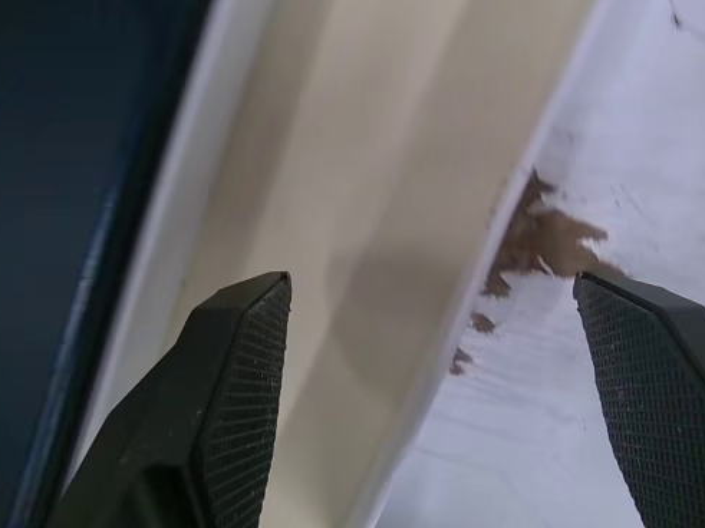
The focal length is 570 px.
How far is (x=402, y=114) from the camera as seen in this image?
0.126 metres

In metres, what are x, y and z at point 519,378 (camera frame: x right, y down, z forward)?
(0.039, 0.026, 0.130)

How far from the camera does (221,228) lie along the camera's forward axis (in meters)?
0.130

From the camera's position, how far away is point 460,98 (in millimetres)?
124

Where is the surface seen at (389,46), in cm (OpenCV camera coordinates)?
(0.8, -4.8, 12.4)

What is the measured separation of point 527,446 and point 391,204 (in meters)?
0.066

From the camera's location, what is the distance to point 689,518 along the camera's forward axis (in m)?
0.066

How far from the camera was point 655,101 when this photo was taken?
0.413 ft

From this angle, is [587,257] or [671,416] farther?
[587,257]

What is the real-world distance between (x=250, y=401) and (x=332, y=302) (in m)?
0.055

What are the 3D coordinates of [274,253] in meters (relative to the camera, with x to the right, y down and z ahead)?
(-0.017, -0.002, 0.130)

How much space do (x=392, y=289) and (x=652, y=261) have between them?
0.061 m

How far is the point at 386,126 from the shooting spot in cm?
12.6

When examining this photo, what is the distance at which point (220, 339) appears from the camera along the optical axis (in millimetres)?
74

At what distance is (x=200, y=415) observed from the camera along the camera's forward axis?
0.207 feet

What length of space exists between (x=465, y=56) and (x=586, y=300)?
0.060m

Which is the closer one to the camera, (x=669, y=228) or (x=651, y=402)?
(x=651, y=402)

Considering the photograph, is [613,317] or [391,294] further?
[391,294]

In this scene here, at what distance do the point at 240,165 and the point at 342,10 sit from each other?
41 millimetres

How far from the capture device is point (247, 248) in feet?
0.427
